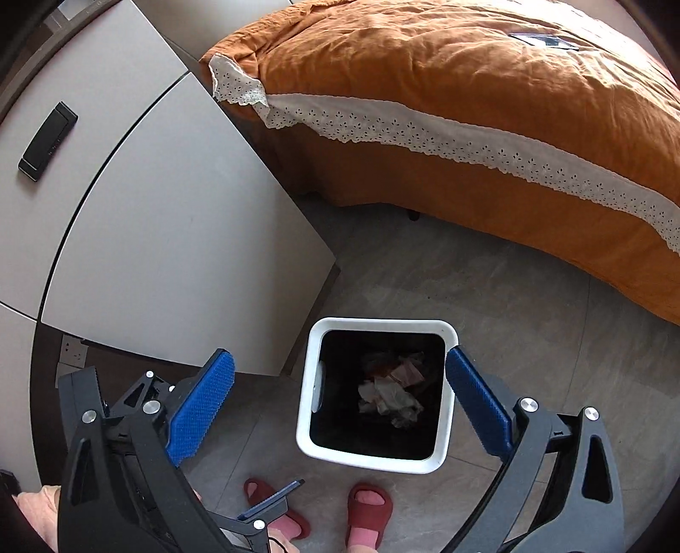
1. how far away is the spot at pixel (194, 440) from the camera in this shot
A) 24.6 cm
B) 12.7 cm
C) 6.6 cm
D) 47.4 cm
C) 6.6 cm
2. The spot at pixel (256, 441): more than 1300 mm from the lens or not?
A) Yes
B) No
B) No
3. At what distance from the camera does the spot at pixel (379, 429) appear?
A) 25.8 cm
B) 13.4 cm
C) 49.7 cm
C) 49.7 cm
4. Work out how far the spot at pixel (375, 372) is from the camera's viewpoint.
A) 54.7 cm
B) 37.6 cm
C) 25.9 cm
A) 54.7 cm
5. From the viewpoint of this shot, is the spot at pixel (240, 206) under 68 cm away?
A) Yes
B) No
A) Yes
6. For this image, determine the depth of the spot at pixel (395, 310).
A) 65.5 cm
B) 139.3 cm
A) 65.5 cm
